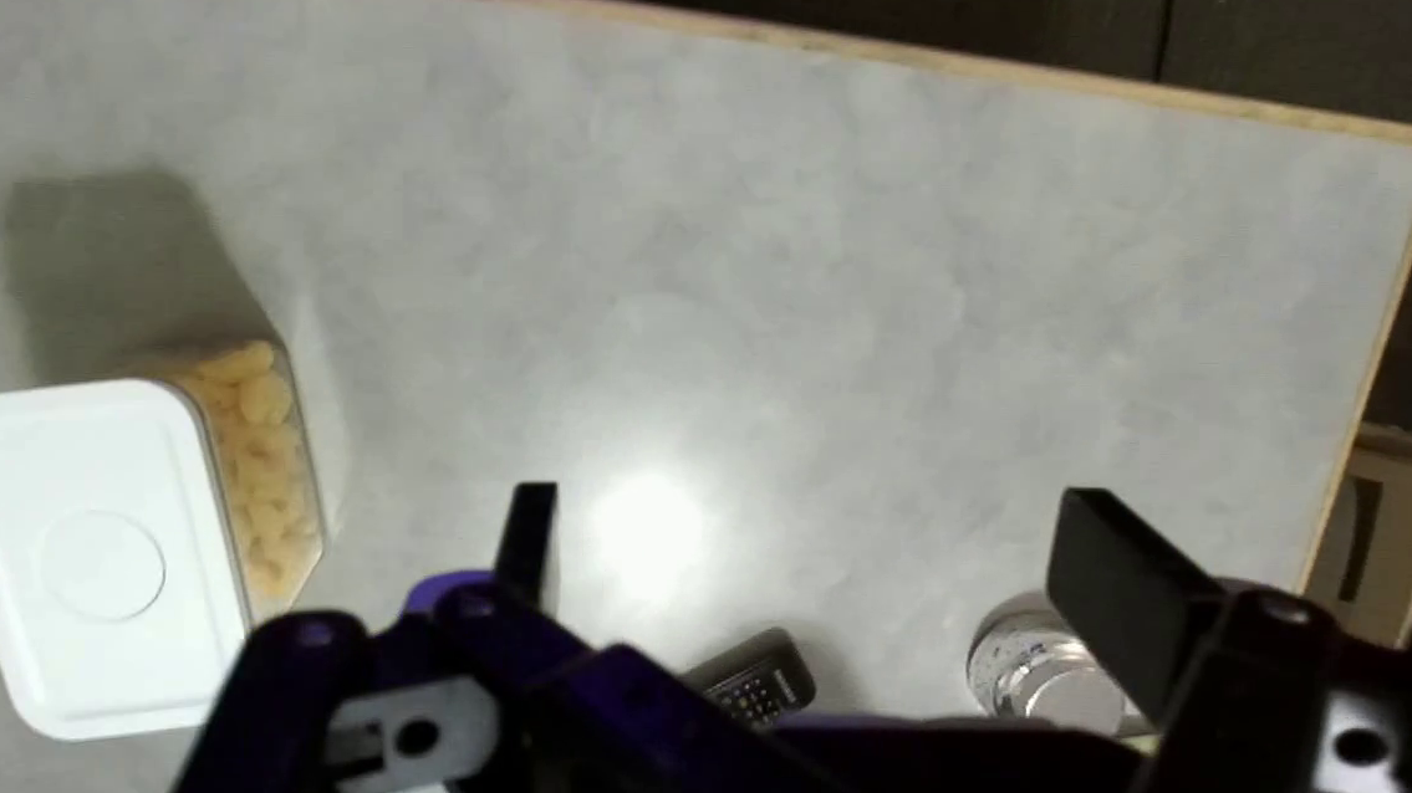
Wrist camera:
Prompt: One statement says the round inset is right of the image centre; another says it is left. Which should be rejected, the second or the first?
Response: The first.

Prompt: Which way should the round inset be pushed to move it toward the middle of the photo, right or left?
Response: Right.

